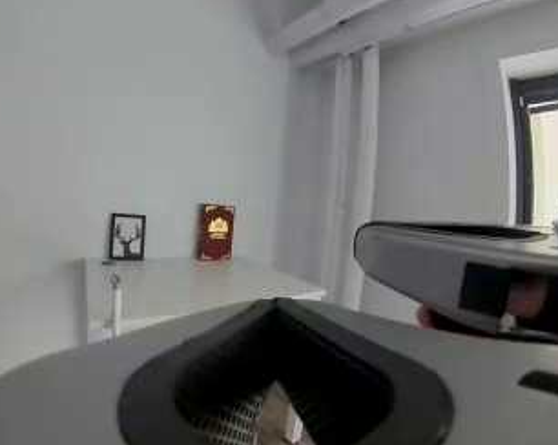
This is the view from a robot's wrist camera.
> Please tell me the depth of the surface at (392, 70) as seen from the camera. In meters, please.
1.368 m.
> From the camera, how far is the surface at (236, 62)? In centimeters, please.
131.1 cm from the camera.
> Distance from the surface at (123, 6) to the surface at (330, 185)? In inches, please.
Looks like 54.4 in.
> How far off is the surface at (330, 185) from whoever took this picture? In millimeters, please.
That's 1457 mm.
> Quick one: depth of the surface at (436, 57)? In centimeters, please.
I'd say 115.5 cm.
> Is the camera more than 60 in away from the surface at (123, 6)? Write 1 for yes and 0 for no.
0
